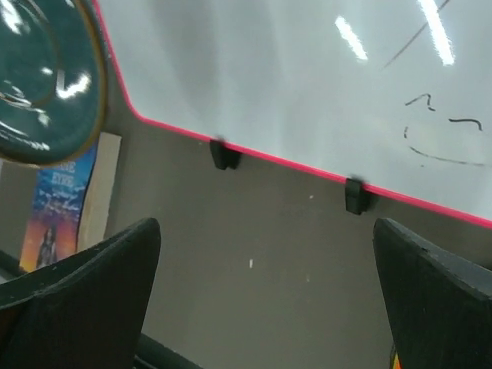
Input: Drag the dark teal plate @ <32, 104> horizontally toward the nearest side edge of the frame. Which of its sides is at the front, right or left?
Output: left
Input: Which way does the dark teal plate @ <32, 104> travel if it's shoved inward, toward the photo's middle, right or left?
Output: right
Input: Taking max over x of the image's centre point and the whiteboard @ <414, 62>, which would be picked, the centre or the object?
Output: the object
